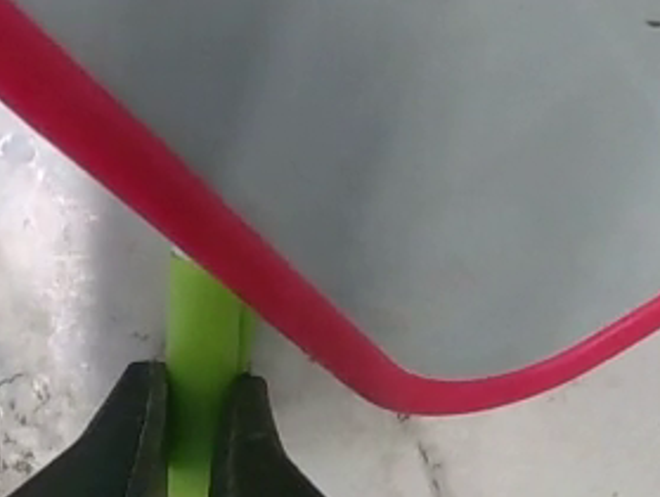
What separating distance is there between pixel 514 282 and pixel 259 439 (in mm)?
58

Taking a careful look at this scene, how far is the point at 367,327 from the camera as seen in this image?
0.489ft

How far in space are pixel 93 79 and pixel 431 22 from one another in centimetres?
4.8

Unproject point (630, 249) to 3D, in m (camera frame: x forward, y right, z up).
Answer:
(0.149, 0.046, 0.000)

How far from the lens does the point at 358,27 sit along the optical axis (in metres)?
0.130

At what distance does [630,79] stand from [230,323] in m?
0.067

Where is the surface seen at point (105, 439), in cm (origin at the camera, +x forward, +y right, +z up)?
(10.6, -2.6, -2.2)

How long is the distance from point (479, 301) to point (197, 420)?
0.054m

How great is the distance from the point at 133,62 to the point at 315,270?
0.137 feet

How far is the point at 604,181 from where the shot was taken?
0.144m

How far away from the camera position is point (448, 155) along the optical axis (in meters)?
0.140

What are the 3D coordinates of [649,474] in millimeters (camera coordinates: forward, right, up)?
(164, 54, -39)

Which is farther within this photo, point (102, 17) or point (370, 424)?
point (370, 424)

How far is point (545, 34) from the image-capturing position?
0.135 m

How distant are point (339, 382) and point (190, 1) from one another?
2.57 inches

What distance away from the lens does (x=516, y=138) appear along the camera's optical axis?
14.0cm

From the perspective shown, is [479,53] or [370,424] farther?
[370,424]

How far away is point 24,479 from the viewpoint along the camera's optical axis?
6.11 inches

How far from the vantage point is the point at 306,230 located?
0.141 meters

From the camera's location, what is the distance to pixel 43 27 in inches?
4.94
